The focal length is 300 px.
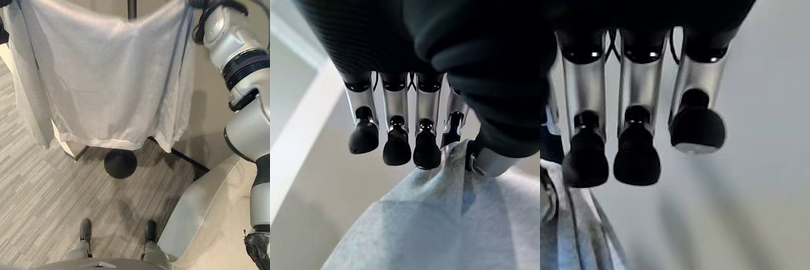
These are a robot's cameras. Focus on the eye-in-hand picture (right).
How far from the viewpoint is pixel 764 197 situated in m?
0.42

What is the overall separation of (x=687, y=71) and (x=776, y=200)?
0.33 meters

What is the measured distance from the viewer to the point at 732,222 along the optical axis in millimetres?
428

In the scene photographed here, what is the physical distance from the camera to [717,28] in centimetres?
8.8

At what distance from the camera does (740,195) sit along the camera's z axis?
1.421ft

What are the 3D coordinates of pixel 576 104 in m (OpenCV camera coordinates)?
(-0.043, -0.014, 0.132)

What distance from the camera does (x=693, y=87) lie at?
0.425 feet

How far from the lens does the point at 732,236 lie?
423 mm

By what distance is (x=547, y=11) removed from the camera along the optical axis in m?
0.07

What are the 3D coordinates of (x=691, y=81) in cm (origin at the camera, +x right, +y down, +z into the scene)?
(0.6, -2.1, 12.9)

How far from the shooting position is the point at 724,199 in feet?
1.45

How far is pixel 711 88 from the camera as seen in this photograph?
0.13m

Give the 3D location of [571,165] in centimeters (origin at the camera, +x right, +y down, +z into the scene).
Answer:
(-4.3, 1.2, 11.9)
